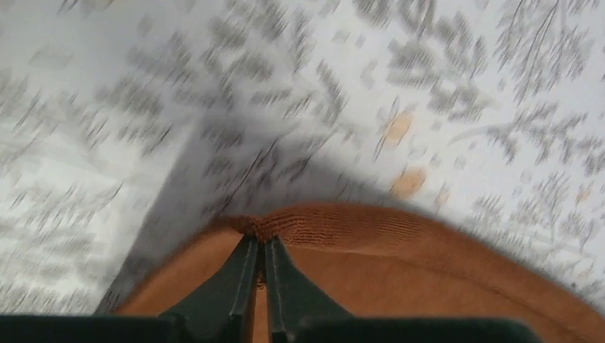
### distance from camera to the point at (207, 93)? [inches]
From the lens, the point at (207, 93) is about 6.4 in away.

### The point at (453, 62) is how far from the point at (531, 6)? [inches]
The point at (453, 62) lies at a distance from the point at (531, 6) of about 1.6 in.

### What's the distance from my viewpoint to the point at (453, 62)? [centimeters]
From the lens, the point at (453, 62) is about 19.5 cm away.

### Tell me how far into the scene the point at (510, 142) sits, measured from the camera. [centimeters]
The camera is separated from the point at (510, 142) by 23.8 cm.

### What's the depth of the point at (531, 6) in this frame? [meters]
The z-distance from the camera to the point at (531, 6) is 0.192 m.

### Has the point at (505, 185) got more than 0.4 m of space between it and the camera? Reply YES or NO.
NO

